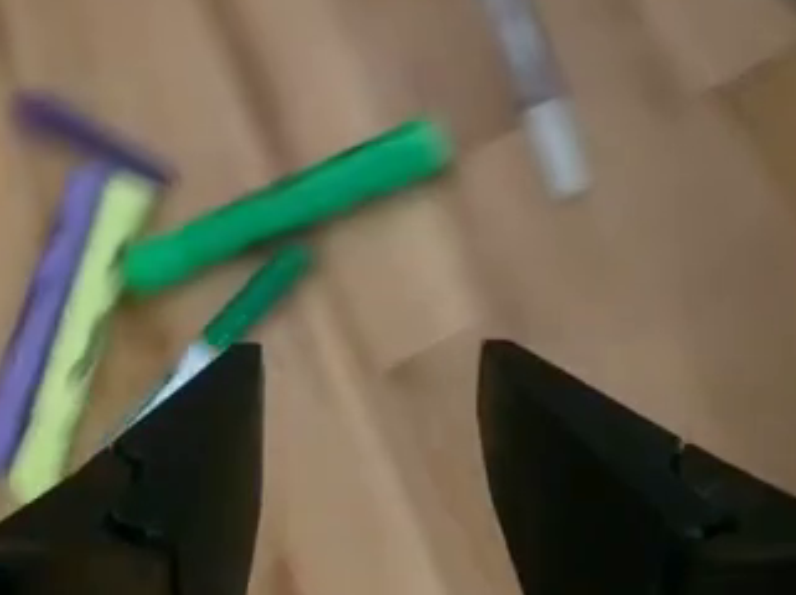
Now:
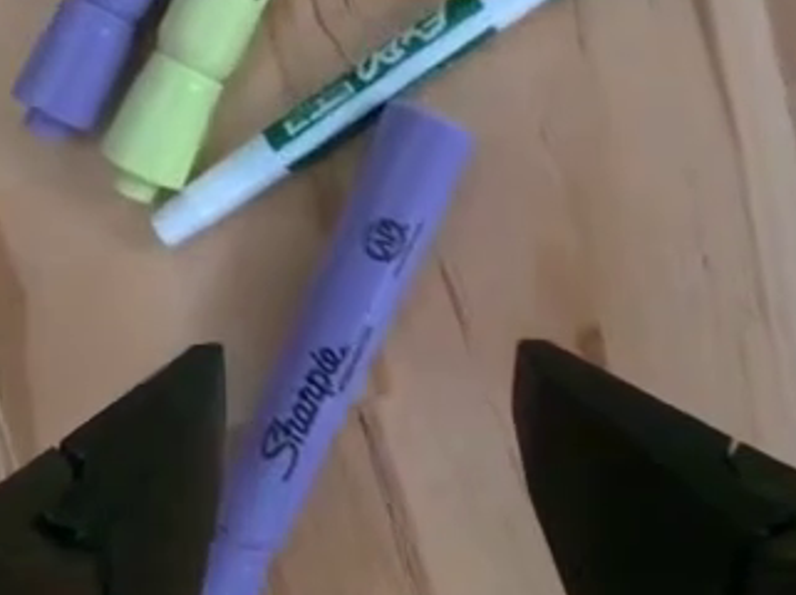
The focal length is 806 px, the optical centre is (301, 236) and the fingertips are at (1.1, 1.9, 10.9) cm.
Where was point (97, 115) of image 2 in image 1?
[7, 461]
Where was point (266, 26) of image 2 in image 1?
[92, 398]
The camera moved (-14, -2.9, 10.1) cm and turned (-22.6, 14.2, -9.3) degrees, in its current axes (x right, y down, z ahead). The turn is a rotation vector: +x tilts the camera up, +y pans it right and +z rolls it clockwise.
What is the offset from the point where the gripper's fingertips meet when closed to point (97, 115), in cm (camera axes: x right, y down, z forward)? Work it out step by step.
Match in image 1: (7, 461)
Lens distortion: small
Corrected for the turn = (7, 461) rotated by (22.6, -14.2, 9.3) degrees = (-250, 71)
Parallax in x = -250 − 97 = -347 px
Pixels from centre = -250 − 301 = -551 px
Depth = (focal length × move right − pixels from centre × move ahead) ÷ parallax = (806 × (-14) − (-551) × 10.1) ÷ (-347) = (-11284 − (-5565.1)) ÷ (-347) = -5718.9 ÷ (-347) = 16.5 cm
Right of the camera = (x − centre x) × depth ÷ focal length = (97 − 301) × 16.5 ÷ 806 = -4.2 cm
Down from the camera = (y − centre y) × depth ÷ focal length = (115 − 236) × 16.5 ÷ 806 = -2.5 cm
Offset = (right, down, depth) − fingertips = (-4.2, -2.5, 16.5) − (1.1, 1.9, 10.9) = (-5.3, -4.4, 5.6) cm
Is that point where the fingertips would close? no
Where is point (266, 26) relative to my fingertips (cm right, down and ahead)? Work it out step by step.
Match in image 1: (92, 398)
Lens distortion: small
Corrected for the turn = (92, 398) rotated by (22.6, -14.2, 9.3) degrees = (-145, 17)
Parallax in x = -145 − 266 = -411 px
Pixels from centre = -145 − 301 = -446 px
Depth = (focal length × move right − pixels from centre × move ahead) ÷ parallax = (806 × (-14) − (-446) × 10.1) ÷ (-411) = (-11284 − (-4504.6)) ÷ (-411) = -6779.4 ÷ (-411) = 16.5 cm
Right of the camera = (x − centre x) × depth ÷ focal length = (266 − 301) × 16.5 ÷ 806 = -0.7 cm
Down from the camera = (y − centre y) × depth ÷ focal length = (26 − 236) × 16.5 ÷ 806 = -4.3 cm
Offset = (right, down, depth) − fingertips = (-0.7, -4.3, 16.5) − (1.1, 1.9, 10.9) = (-1.8, -6.2, 5.6) cm
Is that point where the fingertips would close? no
